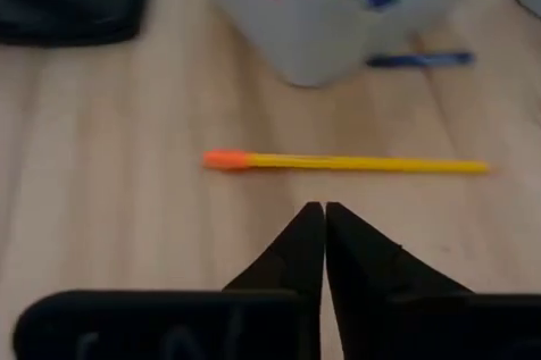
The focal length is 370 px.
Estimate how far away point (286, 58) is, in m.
0.227
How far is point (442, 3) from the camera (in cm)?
26.3
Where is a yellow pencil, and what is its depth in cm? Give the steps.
Location: (346, 164)
Edges: (202, 160), (488, 163)
Apparent span = sqrt((488 - 202)**2 + (163 - 160)**2) = 286 px
True span ~ 18.0 cm
Distance = focal length * true span / apparent span = 370 * 18.0 / 286 = 23.3 cm
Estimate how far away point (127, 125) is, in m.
0.211
